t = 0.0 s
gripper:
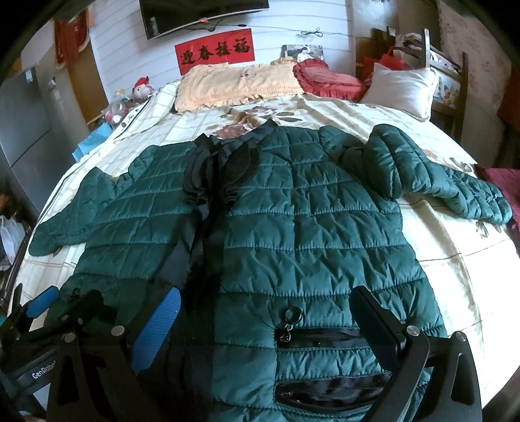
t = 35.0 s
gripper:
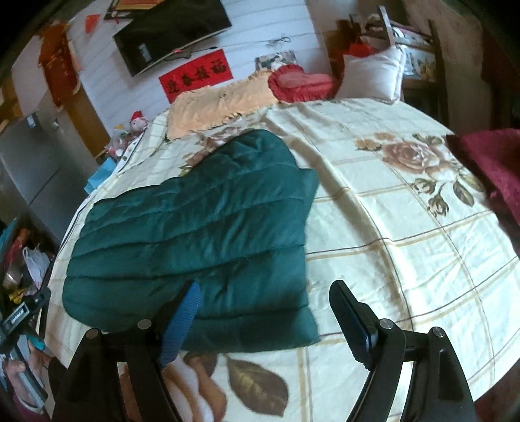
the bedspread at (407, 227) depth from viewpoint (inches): 8.2
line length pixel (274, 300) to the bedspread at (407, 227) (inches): 7.7
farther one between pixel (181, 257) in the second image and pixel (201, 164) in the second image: pixel (201, 164) in the second image
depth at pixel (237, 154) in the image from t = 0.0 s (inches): 11.8
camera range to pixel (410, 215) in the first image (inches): 8.7
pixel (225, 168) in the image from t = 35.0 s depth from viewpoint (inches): 8.6
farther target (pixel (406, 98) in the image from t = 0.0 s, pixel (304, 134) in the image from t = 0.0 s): pixel (406, 98) in the image from t = 0.0 s
